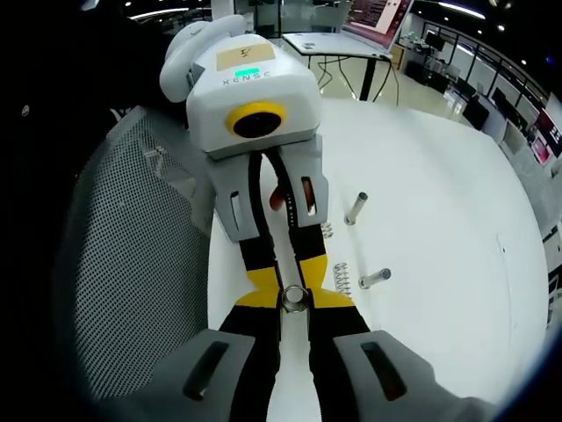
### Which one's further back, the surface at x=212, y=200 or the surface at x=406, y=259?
The more distant is the surface at x=212, y=200.

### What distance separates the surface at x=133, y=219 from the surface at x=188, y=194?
Looks like 9.8 cm.

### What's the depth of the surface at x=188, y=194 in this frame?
Maybe 23.9 cm.

